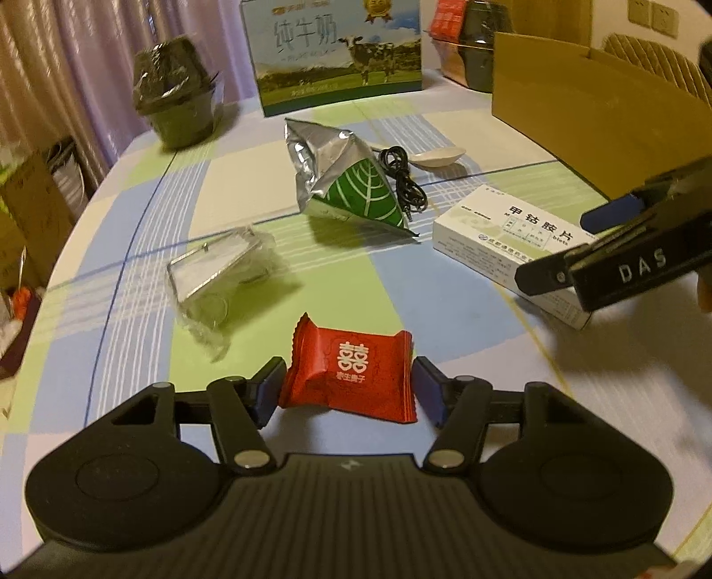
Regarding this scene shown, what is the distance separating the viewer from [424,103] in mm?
446

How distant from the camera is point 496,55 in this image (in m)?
0.33

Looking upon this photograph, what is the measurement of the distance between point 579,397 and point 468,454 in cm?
12.8

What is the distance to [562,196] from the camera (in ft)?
0.86

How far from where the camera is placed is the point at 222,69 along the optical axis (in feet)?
3.63

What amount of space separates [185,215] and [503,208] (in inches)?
11.41

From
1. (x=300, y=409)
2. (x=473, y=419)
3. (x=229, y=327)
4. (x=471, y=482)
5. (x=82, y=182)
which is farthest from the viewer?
(x=82, y=182)

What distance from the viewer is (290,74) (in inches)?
16.72

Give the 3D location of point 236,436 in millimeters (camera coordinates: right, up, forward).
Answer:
(-26, -35, 68)

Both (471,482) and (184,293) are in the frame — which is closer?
(471,482)

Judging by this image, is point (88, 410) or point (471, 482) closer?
point (471, 482)

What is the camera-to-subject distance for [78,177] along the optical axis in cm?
98.9

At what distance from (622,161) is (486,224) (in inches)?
7.09

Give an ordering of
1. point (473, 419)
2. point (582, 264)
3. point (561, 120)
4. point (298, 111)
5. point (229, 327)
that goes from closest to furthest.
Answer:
point (473, 419), point (582, 264), point (229, 327), point (561, 120), point (298, 111)

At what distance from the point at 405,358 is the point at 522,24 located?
0.89m

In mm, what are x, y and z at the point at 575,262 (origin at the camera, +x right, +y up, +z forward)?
(101, 9, 124)

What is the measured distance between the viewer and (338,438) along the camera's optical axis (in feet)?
0.48

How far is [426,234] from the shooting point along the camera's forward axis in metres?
0.24

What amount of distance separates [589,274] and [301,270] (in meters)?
0.18

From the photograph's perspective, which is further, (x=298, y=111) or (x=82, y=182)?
(x=82, y=182)

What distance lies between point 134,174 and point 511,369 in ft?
1.71

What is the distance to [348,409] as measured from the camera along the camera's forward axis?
14.8 cm

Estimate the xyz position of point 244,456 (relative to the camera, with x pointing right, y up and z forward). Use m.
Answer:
(-0.022, -0.036, 0.061)
